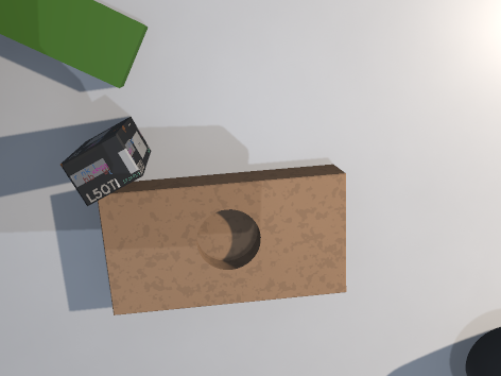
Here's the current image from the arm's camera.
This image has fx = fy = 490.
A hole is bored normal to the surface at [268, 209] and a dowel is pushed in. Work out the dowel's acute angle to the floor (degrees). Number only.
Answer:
90
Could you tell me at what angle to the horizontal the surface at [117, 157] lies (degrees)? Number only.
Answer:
0
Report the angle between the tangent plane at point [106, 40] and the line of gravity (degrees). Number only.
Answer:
90
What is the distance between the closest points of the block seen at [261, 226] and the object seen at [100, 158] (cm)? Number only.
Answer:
0.5
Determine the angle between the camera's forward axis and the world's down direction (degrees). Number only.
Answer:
17
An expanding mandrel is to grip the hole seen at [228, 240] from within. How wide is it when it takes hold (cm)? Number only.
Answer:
3.4
